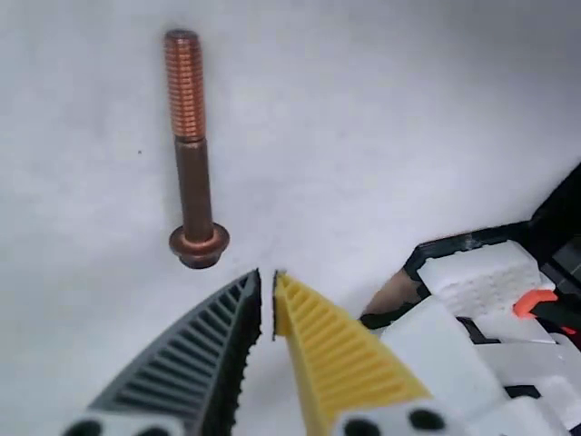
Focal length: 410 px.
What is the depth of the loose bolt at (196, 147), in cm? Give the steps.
Physical size ≈ 8.0 cm
Edges: (193, 32), (200, 268)
Apparent size = √((200 - 193)² + (268 - 32)²) = 236 px
Depth = focal length × physical size / apparent size = 410 × 8.0 / 236 = 13.9 cm
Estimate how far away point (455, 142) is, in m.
0.169
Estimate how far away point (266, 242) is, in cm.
17.3
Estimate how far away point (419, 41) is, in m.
0.140
